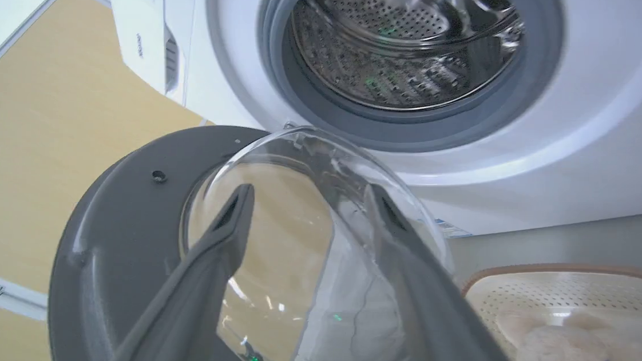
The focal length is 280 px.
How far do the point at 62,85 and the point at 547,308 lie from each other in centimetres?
138.9

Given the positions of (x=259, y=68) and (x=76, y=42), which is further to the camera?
(x=76, y=42)

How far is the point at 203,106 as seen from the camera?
554 mm

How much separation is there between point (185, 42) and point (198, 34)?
4.1 cm

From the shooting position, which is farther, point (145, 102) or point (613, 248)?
point (145, 102)

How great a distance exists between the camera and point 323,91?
0.48m

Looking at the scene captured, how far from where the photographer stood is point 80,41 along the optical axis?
3.090ft

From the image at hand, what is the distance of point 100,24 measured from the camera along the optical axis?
0.98 m

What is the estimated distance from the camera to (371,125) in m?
0.50

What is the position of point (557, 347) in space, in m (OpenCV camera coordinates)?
(0.273, 0.193, 0.329)

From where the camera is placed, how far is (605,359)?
32.0cm

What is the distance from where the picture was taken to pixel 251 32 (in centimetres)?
37.6

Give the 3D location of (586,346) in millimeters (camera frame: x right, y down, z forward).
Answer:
(303, 190, 323)

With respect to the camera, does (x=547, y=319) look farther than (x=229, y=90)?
No

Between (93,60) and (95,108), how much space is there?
0.19m

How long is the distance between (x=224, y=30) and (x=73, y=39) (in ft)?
3.25

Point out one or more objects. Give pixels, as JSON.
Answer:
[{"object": "cream laundry basket", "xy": [569, 300]}, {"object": "washing machine door", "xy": [111, 231]}]

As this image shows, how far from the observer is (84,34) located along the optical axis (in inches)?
37.47
